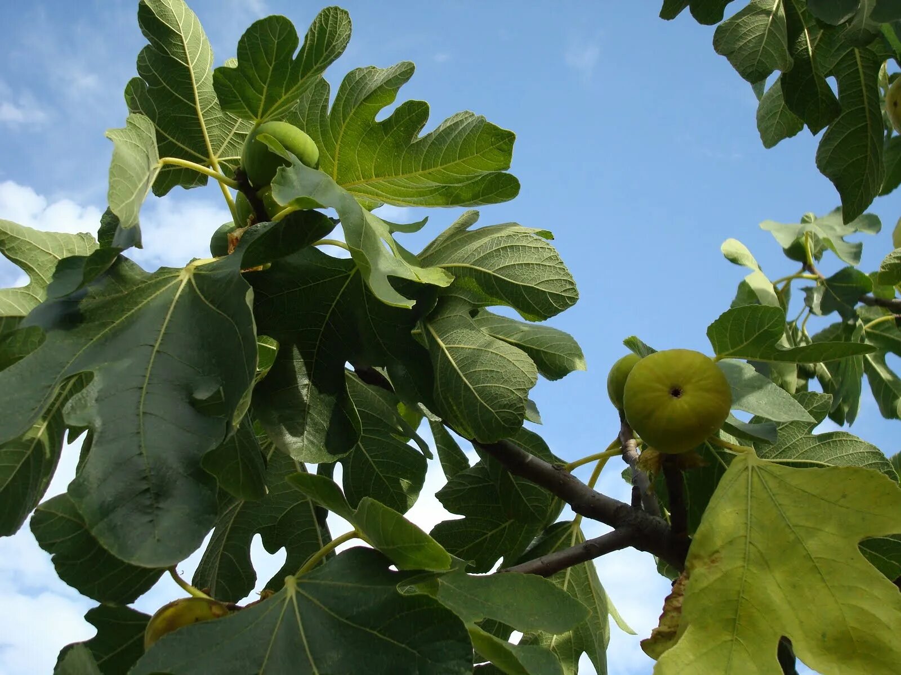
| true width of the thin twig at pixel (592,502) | 0.5 inches |
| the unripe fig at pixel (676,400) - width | 1.8 inches |
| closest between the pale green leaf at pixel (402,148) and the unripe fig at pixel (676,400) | the unripe fig |
